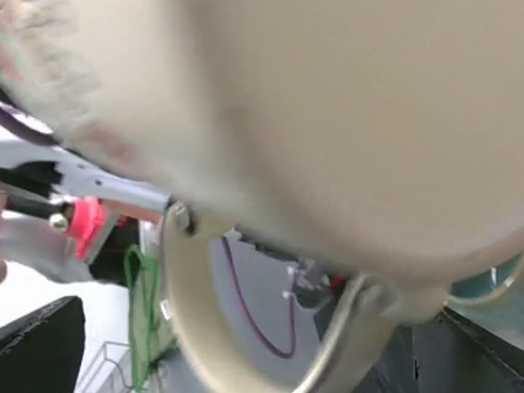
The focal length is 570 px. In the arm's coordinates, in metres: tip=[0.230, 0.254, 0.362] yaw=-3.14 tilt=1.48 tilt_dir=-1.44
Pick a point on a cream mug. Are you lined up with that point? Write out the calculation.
Cream mug: pixel (386, 80)
Where the gripper would land if lowered vertically: right of the picture
Gap right in the picture: about 0.081 m, after correcting for the viewing angle (in raw pixels, the point is left of the landing spot)
Gap up in the picture: about -0.005 m
Picture right, in the arm's axes = (cos(yaw), sin(yaw)) = (cos(-3.14), sin(-3.14)) = (-1.000, -0.002)
Picture up, in the arm's axes = (-sin(yaw), cos(yaw)) = (0.002, -1.000)
Move = gap right * picture right + gap up * picture up = 0.081 * (-1.000, -0.002) + (-0.005) * (0.002, -1.000) = (-0.081, 0.005) m
Goal = tip + move = (0.230, 0.254) + (-0.081, 0.005) = (0.149, 0.259) m
Distance to move = sqrt((-0.081)^2 + 0.005^2) = 0.081 m
Lined up (within 0.02 m)? 0.081 >= 0.02, so no
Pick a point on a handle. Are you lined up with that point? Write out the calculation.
Handle: pixel (357, 337)
Where the gripper would land if lowered vertically: right of the picture
Gap right in the picture: about 0.046 m, after correcting for the viewing angle (in raw pixels, the point is left of the landing spot)
Gap up in the picture: about -0.024 m
Picture right, in the arm's axes = (cos(yaw), sin(yaw)) = (cos(-3.14), sin(-3.14)) = (-1.000, -0.002)
Picture up, in the arm's axes = (-sin(yaw), cos(yaw)) = (0.002, -1.000)
Move = gap right * picture right + gap up * picture up = 0.046 * (-1.000, -0.002) + (-0.024) * (0.002, -1.000) = (-0.046, 0.024) m
Goal = tip + move = (0.230, 0.254) + (-0.046, 0.024) = (0.184, 0.278) m
Distance to move = sqrt((-0.046)^2 + 0.024^2) = 0.052 m
Lined up (within 0.02 m)? 0.052 >= 0.02, so no
